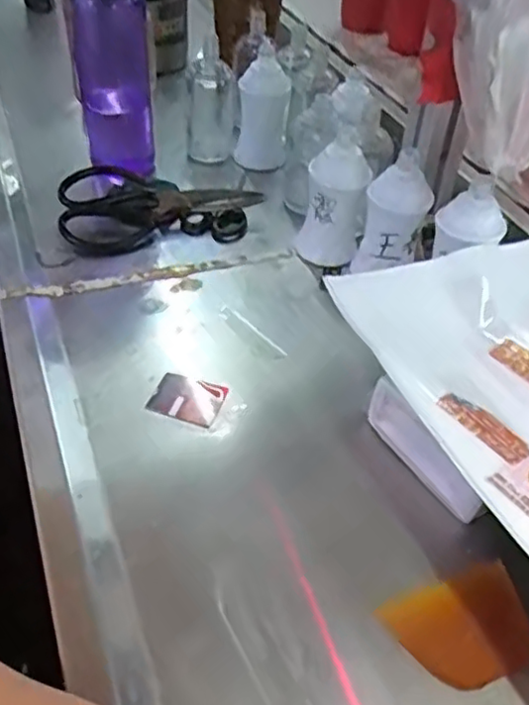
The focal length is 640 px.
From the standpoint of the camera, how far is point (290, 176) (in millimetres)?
683

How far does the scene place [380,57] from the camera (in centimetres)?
90.3

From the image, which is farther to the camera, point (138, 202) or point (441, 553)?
point (138, 202)

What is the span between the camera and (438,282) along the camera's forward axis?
0.496 metres

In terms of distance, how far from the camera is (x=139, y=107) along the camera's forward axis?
0.664 m

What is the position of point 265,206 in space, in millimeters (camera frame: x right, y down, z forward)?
(1, -147, 663)

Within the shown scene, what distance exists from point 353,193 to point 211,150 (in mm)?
229

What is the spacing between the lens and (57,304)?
55.5 centimetres

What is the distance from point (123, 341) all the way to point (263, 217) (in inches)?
7.74

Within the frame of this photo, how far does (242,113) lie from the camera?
2.309 ft

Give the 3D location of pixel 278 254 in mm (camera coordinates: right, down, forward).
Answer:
(13, -92, 619)

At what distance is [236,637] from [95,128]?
51.7cm

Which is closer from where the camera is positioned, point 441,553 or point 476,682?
point 476,682

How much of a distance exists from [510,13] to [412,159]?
135 mm

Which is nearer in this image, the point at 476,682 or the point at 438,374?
the point at 476,682

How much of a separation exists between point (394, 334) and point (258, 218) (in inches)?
10.08

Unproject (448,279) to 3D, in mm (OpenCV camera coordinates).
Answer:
(140, -55, 500)

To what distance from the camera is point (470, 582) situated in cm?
38.2

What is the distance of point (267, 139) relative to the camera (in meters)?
0.716

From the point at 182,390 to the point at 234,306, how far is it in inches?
4.58

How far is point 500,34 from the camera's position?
42.0 cm

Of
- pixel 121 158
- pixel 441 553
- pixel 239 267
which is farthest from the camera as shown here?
pixel 121 158

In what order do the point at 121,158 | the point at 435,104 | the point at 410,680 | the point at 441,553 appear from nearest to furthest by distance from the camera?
the point at 410,680
the point at 441,553
the point at 435,104
the point at 121,158
